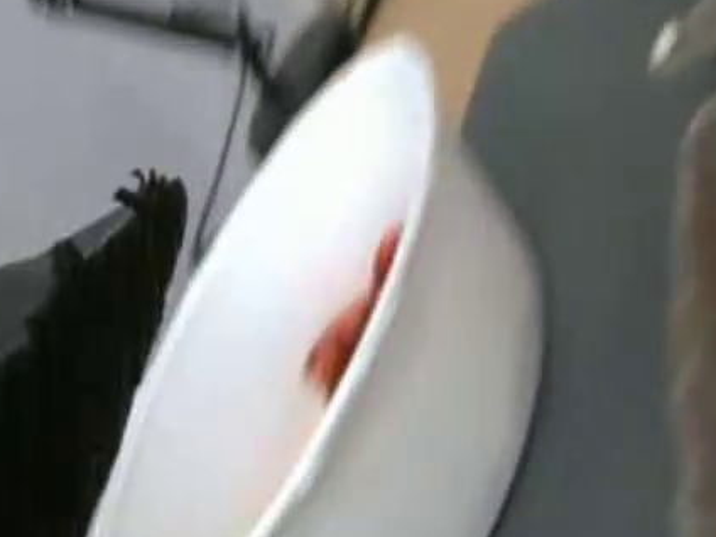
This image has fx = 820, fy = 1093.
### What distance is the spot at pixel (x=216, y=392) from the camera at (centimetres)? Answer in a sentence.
That's 47.9 centimetres.

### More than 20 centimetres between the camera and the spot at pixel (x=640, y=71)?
yes

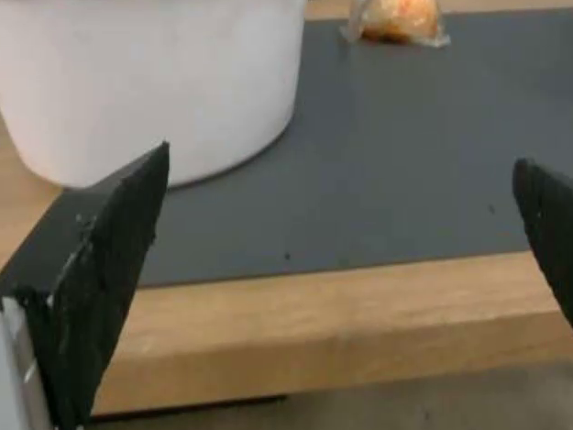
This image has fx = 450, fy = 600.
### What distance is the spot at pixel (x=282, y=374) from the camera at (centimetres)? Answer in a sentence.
That's 20.2 centimetres.

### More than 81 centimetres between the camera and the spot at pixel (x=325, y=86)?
no

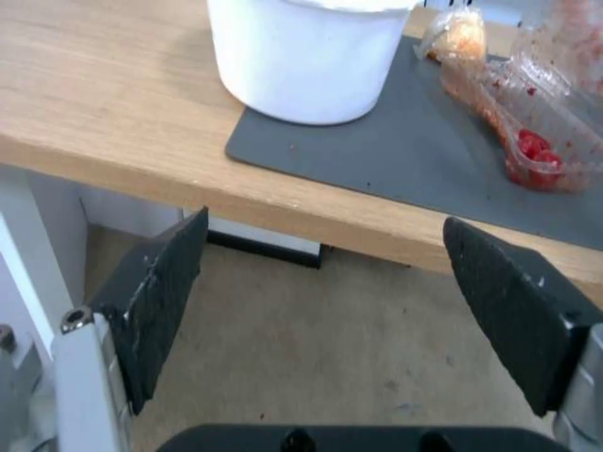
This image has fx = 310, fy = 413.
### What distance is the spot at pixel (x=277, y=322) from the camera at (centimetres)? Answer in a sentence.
That's 110.8 centimetres.

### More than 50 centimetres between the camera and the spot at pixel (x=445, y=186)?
no

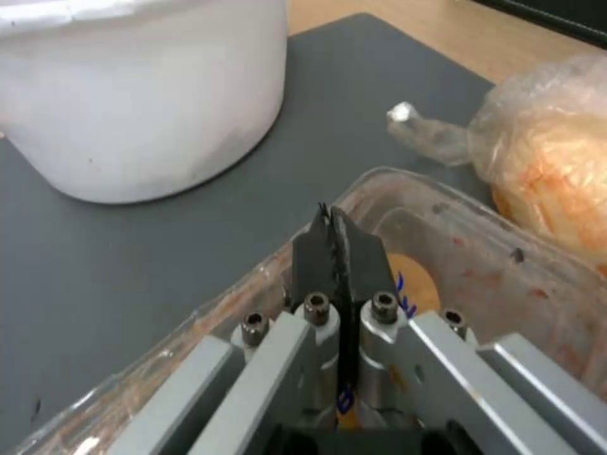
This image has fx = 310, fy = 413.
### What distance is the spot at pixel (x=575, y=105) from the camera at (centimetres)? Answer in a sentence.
That's 13.9 centimetres.

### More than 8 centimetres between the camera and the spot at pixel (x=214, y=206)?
yes

